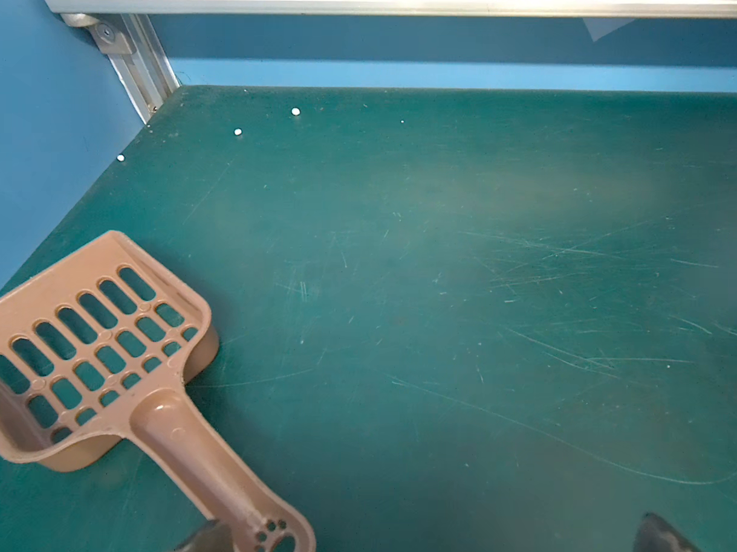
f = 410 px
Operator: Give me the range from the camera to the brown scoop at x=83, y=353.
Options: 221 mm | 436 mm | 860 mm | 112 mm
Robot: 221 mm
Operator: Would you say pixel x=644, y=263 sits under 120 mm away from the camera?
Options: Yes | No
Robot: No
Operator: Give me the depth of pixel x=278, y=530.
Options: 282 mm | 523 mm | 152 mm
Robot: 152 mm
Operator: Depth estimate for pixel x=518, y=124, please.
Options: 313 mm | 453 mm
Robot: 313 mm
